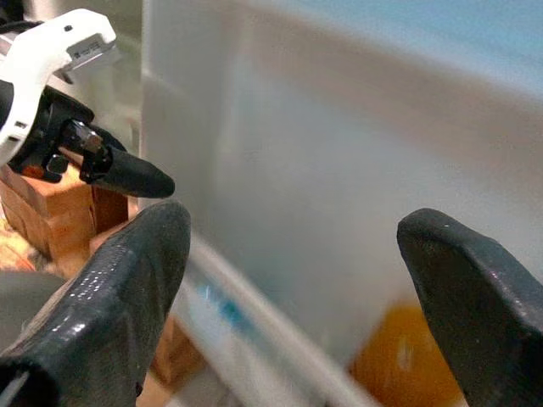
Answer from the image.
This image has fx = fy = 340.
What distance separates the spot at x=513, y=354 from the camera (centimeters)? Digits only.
5.8
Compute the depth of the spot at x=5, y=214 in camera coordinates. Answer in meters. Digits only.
0.854
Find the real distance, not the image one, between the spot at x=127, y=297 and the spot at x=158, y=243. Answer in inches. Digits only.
0.7
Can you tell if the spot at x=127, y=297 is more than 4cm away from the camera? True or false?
true
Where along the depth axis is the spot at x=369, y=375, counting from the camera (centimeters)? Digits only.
26.0
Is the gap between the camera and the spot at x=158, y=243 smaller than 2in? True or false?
false
